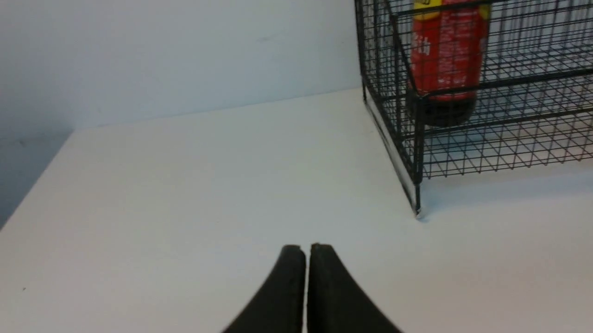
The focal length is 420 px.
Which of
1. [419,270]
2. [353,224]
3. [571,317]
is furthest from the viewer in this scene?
[353,224]

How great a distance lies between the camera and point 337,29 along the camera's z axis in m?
0.547

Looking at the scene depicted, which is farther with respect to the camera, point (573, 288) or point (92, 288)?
point (92, 288)

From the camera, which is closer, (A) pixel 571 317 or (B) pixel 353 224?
(A) pixel 571 317

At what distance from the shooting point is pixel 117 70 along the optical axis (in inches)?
21.38

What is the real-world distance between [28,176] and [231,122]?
32.3 centimetres

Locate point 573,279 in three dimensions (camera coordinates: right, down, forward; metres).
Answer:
(0.191, 0.075, 0.291)

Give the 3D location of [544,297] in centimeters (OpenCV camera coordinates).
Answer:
(16.5, 8.5, 28.2)

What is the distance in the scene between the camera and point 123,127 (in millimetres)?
565

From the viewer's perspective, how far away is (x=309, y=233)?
356 mm

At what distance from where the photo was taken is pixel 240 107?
580mm

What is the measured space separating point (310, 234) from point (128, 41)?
353mm

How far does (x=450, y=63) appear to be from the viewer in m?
0.347

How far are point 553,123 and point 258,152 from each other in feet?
1.060

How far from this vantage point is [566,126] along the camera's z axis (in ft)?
1.463

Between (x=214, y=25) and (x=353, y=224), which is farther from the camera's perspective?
(x=214, y=25)

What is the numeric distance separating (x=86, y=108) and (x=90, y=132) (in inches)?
1.32

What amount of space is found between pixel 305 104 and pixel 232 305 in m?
0.326

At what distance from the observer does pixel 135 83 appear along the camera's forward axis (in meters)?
0.555

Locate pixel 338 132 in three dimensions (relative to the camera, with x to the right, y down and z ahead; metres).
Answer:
(0.048, -0.047, 0.492)

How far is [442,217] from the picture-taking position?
35.5 centimetres

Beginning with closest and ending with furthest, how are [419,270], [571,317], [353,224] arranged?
[571,317]
[419,270]
[353,224]

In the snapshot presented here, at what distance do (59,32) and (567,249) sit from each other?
1.881 ft
